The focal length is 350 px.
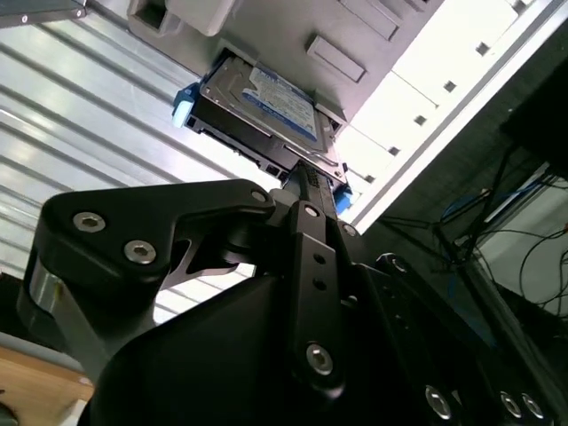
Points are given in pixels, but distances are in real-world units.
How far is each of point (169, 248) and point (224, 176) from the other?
1.033 ft

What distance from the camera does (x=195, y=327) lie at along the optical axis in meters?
0.067

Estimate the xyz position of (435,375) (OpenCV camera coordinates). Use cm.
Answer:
(3.1, 3.4, 7.1)

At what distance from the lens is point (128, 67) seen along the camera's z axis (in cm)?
32.7

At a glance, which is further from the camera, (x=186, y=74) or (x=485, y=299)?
(x=485, y=299)

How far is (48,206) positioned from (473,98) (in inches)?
14.52

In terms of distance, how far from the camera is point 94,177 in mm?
390

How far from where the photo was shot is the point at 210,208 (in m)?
0.099

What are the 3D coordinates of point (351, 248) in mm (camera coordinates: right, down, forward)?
(22, 12, 114)

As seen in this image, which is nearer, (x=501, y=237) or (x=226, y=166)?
(x=226, y=166)

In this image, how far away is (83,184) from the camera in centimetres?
39.4

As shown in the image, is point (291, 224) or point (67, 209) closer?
point (67, 209)

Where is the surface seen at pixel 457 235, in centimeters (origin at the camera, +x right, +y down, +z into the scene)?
(67.9, 9.6, 136.0)

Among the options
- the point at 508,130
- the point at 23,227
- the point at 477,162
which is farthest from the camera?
the point at 477,162

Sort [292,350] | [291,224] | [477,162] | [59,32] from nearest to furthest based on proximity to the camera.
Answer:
[292,350] < [291,224] < [59,32] < [477,162]

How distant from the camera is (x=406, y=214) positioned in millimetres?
1356

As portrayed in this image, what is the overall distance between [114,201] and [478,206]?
55.81 inches

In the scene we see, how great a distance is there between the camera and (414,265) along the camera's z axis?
148.7cm

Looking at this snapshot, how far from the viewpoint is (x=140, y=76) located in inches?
13.06

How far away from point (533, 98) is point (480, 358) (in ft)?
4.347

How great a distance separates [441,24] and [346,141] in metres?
0.131

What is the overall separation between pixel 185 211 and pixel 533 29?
0.361 meters

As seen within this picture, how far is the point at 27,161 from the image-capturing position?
0.380 meters
